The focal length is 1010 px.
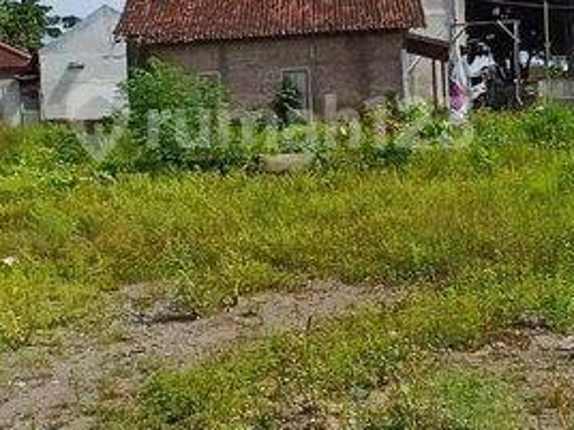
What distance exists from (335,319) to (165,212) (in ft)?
13.9

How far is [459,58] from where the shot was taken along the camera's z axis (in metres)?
31.5

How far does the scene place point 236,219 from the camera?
33.1 ft

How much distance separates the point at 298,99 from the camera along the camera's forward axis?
22785mm

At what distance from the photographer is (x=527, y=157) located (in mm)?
12555

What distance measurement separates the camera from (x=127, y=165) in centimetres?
1419

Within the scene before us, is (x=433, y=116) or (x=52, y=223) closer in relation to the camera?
(x=52, y=223)

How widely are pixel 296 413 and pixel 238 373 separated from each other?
67cm

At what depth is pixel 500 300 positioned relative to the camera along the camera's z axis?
6745 millimetres

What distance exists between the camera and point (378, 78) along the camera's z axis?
22.7 m

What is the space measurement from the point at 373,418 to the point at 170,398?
3.81 feet

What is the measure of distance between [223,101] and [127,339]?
29.5 ft

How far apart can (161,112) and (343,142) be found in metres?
2.69

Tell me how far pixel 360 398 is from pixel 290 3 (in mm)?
19412

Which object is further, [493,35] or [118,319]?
[493,35]

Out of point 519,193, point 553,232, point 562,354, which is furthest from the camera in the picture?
point 519,193

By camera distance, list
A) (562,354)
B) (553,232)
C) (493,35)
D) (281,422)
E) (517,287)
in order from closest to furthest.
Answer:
(281,422), (562,354), (517,287), (553,232), (493,35)

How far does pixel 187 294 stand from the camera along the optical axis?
751 centimetres

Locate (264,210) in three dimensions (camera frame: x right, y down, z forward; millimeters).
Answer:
(-235, -53, 10538)

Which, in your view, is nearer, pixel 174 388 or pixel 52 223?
pixel 174 388

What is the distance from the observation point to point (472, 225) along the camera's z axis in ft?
28.8

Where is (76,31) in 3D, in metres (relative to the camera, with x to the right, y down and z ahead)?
(-7.33, -6.39, 34.62)

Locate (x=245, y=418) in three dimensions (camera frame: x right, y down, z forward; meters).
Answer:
(-0.20, 0.96, 4.91)
